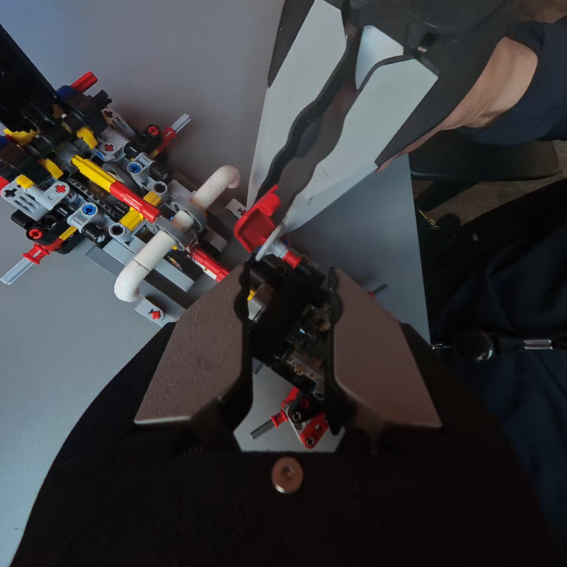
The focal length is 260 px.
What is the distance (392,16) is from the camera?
4.60 inches

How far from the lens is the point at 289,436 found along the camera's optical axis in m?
0.167

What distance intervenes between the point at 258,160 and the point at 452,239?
1.039 ft

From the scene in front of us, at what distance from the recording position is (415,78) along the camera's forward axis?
115 mm

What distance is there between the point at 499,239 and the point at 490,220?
0.155m

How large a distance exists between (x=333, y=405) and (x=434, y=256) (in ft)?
1.080

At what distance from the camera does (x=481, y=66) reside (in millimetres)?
109

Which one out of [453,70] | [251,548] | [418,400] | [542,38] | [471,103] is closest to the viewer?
[251,548]

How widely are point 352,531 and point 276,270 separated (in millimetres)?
108

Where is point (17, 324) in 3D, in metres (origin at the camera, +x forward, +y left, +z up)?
(0.144, 0.143, -0.022)

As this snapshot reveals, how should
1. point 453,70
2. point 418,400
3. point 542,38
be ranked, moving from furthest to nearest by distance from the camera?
point 542,38
point 453,70
point 418,400

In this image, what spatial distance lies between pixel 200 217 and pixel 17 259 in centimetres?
11.9

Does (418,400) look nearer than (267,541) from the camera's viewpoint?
No

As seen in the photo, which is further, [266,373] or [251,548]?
[266,373]

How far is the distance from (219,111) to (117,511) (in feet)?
0.727

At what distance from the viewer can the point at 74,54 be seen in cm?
17.6

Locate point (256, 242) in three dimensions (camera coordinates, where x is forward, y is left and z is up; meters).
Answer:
(0.150, 0.015, 0.023)

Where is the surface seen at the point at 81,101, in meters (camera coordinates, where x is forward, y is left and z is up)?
(0.120, 0.088, 0.080)

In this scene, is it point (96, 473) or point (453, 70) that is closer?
point (96, 473)

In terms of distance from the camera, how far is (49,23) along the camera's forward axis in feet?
0.574

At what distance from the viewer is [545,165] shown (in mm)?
323

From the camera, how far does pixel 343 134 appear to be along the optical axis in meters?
0.127

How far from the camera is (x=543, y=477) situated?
177mm
